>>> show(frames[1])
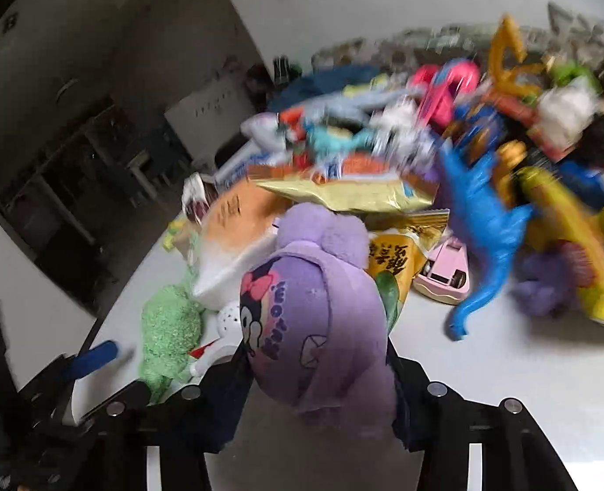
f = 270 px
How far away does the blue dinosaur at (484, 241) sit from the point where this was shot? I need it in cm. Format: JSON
{"result_cm": 12.4}
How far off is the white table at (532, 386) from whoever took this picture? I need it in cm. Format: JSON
{"result_cm": 7.9}
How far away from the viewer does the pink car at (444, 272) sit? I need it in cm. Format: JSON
{"result_cm": 13.1}
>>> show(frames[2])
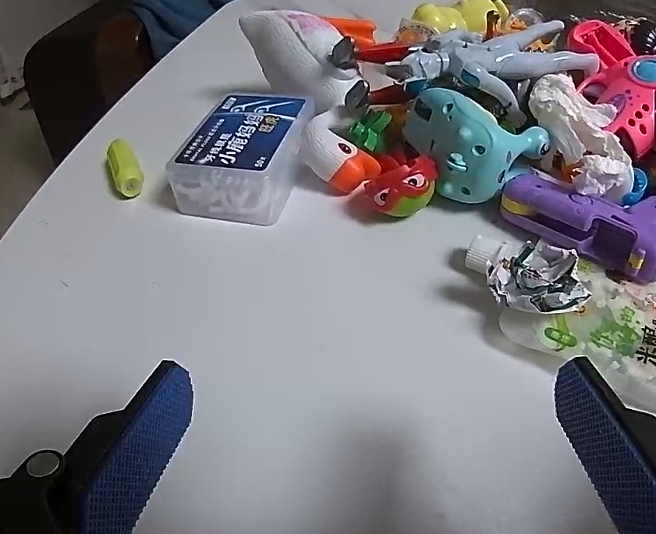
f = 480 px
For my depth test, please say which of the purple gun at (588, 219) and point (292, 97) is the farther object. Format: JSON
{"result": "point (292, 97)"}
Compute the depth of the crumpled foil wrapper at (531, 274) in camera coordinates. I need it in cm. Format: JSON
{"result_cm": 18.3}
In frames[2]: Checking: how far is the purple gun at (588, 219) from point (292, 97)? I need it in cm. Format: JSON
{"result_cm": 18.4}
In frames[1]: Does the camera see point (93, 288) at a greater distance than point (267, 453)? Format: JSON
{"result": true}
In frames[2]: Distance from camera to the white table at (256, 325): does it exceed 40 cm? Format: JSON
{"result": false}
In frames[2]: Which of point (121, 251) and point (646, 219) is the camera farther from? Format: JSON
{"result": "point (121, 251)"}
